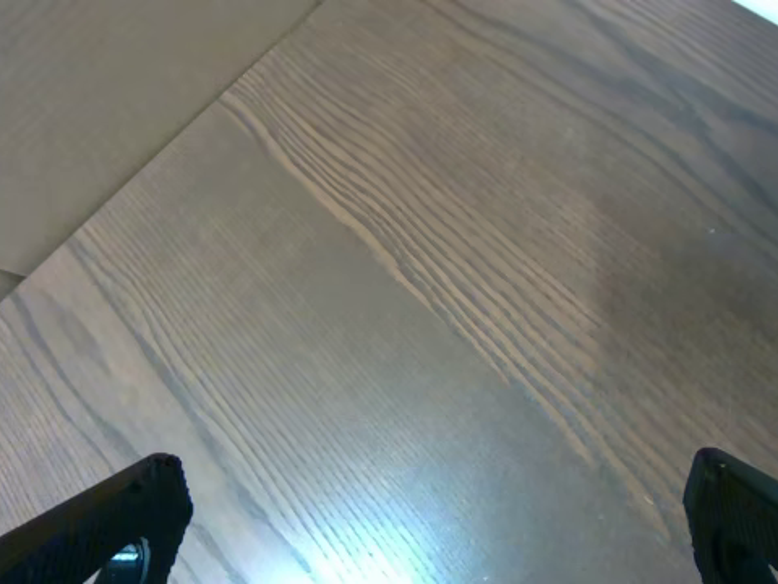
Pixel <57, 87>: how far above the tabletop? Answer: Approx. 105 mm.
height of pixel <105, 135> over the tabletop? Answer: Approx. 49 mm.
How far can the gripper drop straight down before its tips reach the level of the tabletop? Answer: Approx. 286 mm.
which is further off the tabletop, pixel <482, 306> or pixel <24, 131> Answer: Pixel <24, 131>.
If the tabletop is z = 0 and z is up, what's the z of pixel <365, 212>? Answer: Approx. 0 mm.
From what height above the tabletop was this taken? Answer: Approx. 385 mm.
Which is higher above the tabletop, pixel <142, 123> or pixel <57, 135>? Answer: Pixel <57, 135>.
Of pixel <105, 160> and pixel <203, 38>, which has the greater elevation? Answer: Pixel <203, 38>.
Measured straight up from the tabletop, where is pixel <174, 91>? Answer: Approx. 36 mm.
